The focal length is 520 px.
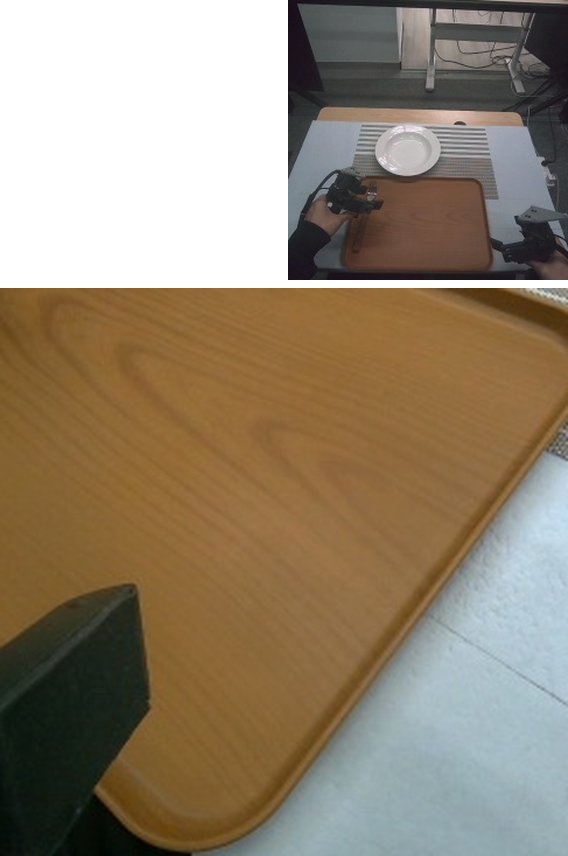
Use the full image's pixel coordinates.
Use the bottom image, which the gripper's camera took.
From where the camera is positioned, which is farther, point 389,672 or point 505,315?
point 505,315

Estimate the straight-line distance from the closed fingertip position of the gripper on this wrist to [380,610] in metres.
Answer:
0.07

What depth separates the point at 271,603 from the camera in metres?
0.19

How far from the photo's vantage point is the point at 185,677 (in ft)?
0.61

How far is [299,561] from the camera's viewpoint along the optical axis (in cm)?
19.8

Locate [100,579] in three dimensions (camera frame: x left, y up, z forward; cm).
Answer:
(7.2, -0.3, 21.5)

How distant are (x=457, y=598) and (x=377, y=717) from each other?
5.1 centimetres

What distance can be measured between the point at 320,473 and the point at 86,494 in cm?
10.4

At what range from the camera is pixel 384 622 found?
0.588ft

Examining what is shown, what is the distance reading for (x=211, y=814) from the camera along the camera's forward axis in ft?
0.54

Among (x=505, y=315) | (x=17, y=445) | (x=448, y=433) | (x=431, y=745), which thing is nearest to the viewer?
(x=431, y=745)

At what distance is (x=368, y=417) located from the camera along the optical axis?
0.22 metres

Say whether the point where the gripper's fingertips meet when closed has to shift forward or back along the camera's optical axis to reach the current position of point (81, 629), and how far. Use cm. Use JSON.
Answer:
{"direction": "back", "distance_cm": 3.4}

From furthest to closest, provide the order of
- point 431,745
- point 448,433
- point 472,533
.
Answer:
point 448,433 > point 472,533 > point 431,745

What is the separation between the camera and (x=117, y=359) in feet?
0.91

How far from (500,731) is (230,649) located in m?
0.10

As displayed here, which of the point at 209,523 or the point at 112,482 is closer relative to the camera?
the point at 209,523

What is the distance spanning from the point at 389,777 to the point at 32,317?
1.014ft

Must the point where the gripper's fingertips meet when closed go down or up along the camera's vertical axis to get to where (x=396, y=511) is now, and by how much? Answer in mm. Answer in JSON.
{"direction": "up", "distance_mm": 30}

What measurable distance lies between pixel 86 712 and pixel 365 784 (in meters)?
0.11

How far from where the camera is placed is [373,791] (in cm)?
15.9

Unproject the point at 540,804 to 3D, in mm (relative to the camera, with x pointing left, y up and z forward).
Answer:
(-77, -70, 146)

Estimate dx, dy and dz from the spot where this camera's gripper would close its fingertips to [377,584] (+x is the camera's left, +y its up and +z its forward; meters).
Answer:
(-0.012, 0.002, 0.076)

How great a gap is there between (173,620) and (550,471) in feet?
0.52

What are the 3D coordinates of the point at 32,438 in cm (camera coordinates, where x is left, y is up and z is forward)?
(11.9, 6.4, 26.1)

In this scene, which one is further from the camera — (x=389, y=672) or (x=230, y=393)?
(x=230, y=393)

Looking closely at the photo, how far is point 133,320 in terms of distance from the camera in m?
0.29
